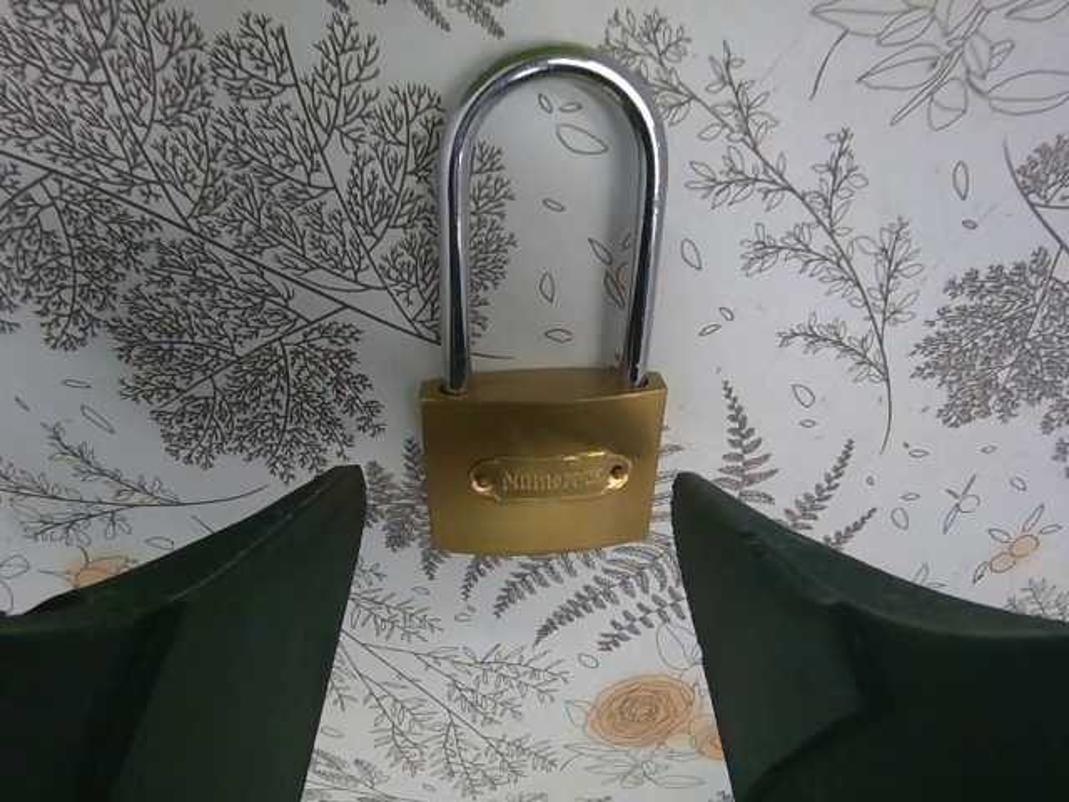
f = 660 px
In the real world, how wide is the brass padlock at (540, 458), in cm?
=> Around 4.8 centimetres
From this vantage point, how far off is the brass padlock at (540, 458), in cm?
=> Around 15.6 centimetres
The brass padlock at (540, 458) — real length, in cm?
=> Around 11.3 centimetres
